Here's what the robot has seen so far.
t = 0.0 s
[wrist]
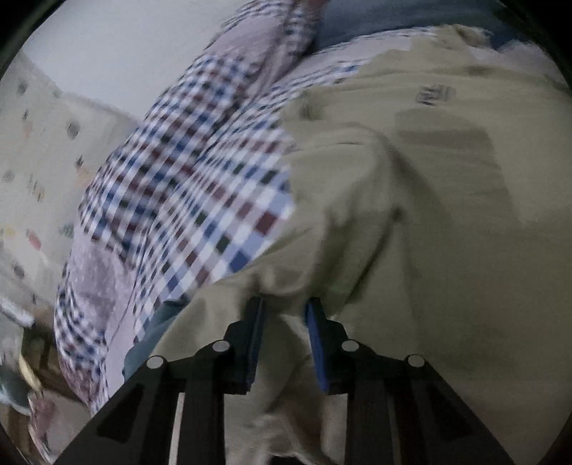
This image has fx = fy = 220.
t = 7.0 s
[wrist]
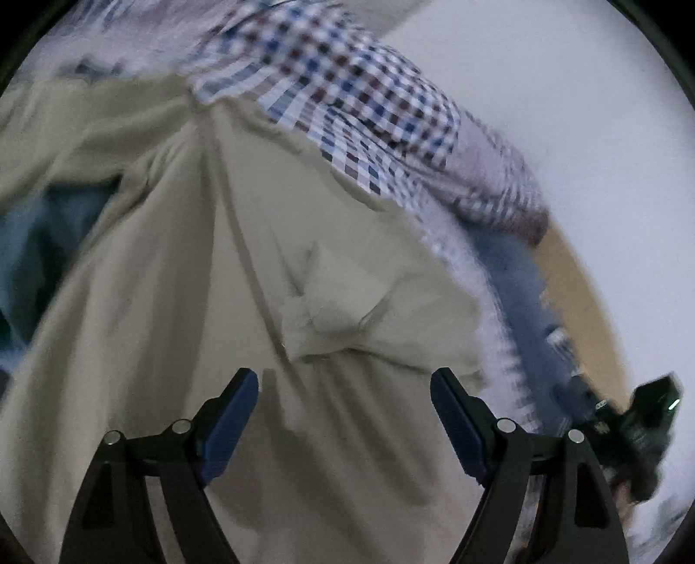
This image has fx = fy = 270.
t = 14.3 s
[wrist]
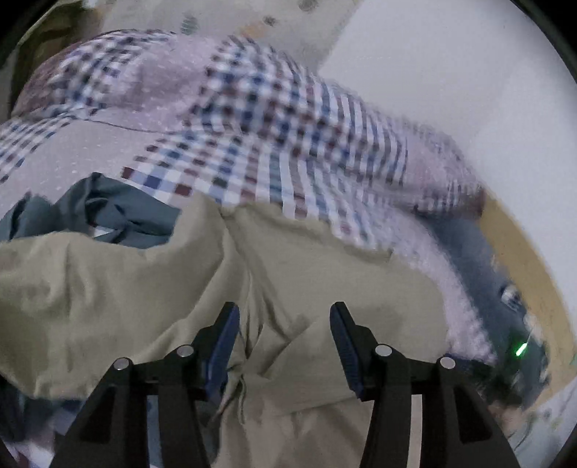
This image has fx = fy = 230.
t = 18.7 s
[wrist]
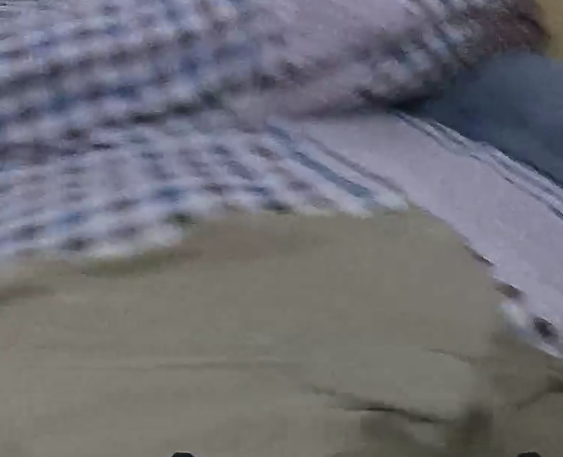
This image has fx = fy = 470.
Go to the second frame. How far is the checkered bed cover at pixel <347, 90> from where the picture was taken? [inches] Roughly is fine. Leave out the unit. 18
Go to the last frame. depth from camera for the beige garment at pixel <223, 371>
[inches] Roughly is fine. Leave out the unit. 11
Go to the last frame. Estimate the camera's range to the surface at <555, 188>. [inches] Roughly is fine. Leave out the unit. 25
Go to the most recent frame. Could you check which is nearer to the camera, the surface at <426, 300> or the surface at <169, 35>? surface at <426, 300>
